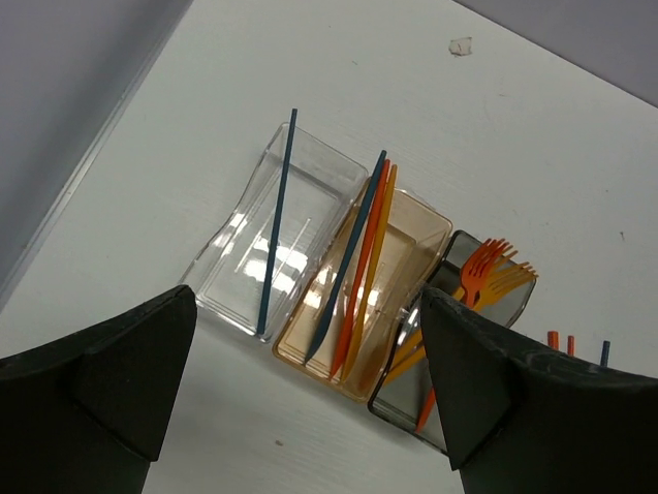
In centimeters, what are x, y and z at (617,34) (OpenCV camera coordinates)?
(29.3, -21.6, 41.6)

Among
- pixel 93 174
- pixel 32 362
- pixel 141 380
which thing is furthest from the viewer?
pixel 93 174

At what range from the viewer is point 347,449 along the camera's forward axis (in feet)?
1.14

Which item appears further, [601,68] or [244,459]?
[601,68]

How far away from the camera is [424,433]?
13.80 inches

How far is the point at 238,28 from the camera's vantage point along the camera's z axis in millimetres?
401

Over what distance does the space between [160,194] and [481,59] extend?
0.36 m

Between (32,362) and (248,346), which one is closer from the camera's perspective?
(32,362)

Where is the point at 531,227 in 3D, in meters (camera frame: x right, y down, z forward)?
(0.207, -0.020, 0.417)

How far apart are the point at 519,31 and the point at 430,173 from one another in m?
0.20

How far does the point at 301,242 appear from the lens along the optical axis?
14.62 inches

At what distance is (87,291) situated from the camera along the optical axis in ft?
1.09

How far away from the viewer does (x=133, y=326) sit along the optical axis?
102 millimetres

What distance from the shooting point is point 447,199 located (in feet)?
1.33

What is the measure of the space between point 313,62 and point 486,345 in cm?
38.5

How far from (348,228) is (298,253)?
0.06m

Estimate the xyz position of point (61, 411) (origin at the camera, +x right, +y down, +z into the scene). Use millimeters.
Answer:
(-50, 31, 74)

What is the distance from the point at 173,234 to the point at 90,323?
0.10m

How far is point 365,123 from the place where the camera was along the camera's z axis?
1.333 ft

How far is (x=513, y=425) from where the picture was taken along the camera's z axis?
3.00 inches

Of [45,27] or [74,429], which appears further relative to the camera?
[45,27]

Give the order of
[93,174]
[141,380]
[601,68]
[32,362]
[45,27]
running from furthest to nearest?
[601,68]
[93,174]
[45,27]
[141,380]
[32,362]

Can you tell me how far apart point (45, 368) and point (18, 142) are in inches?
12.98
